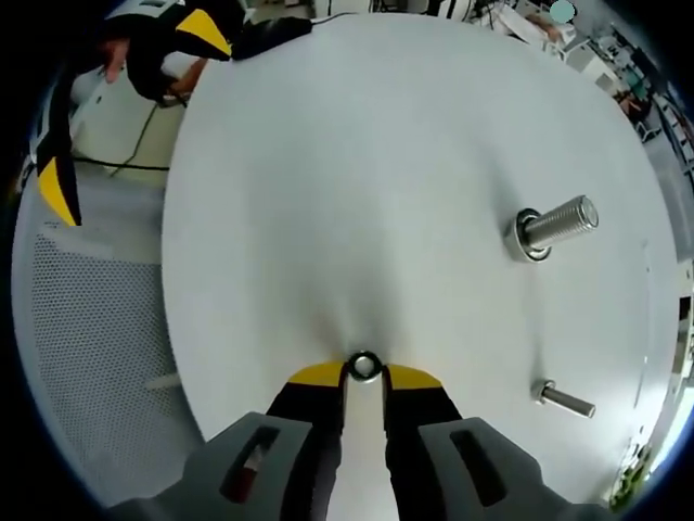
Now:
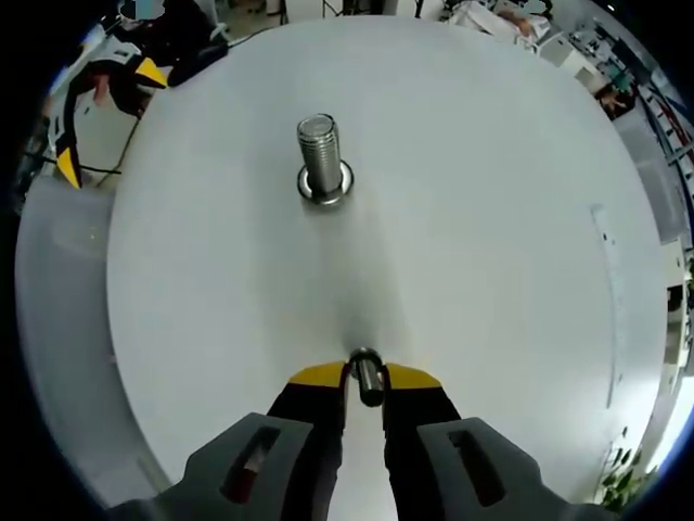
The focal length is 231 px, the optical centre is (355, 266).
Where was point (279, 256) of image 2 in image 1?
[485, 311]
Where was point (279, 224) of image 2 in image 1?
[482, 274]
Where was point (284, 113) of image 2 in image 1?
[447, 127]
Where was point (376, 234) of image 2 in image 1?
[551, 286]
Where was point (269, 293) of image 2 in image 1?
[475, 351]
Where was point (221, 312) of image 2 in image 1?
hidden
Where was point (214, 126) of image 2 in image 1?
[345, 118]
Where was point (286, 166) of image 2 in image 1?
[476, 202]
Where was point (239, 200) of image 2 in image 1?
[429, 237]
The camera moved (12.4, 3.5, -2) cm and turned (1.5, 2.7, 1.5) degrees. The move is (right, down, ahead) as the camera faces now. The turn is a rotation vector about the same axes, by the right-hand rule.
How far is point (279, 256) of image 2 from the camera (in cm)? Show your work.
In image 1: (485, 311)
Lens distortion: too large to triangulate
Depth by eye ≈ 14.6 cm
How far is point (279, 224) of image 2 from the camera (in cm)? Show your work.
In image 1: (482, 274)
Lens distortion: too large to triangulate
Depth by eye ≈ 15.0 cm
